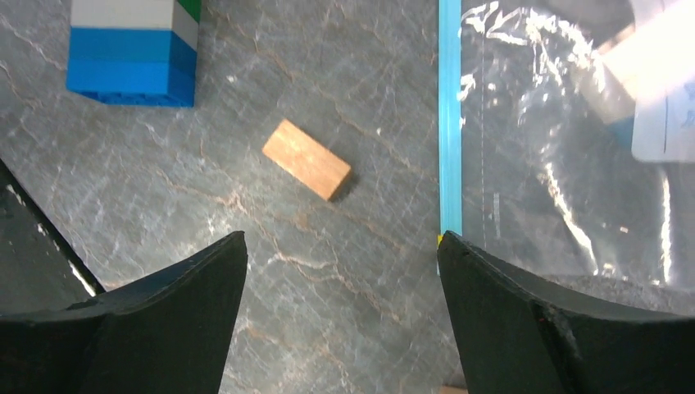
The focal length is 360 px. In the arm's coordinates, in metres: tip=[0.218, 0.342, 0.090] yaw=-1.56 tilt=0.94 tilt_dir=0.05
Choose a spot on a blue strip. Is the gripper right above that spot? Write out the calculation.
Blue strip: at (97, 44)
Going straight down, the gripper lands at: (349, 230)
Offset right in the picture ≈ -0.150 m
Offset up in the picture ≈ 0.112 m
Picture right, in the arm's axes = (cos(yaw), sin(yaw)) = (cos(-1.56), sin(-1.56)) = (0.011, -1.000)
Picture up, in the arm's axes = (-sin(yaw), cos(yaw)) = (1.000, 0.011)
Move = offset right · picture right + offset up · picture up = -0.150 · (0.011, -1.000) + 0.112 · (1.000, 0.011) = (0.110, 0.151) m
Goal = tip + move = (0.218, 0.342) + (0.110, 0.151) = (0.328, 0.493) m
Length of the move = √(0.110² + 0.151²) = 0.187 m
Lined up (within 0.02 m)? 0.187 ≥ 0.02, so no
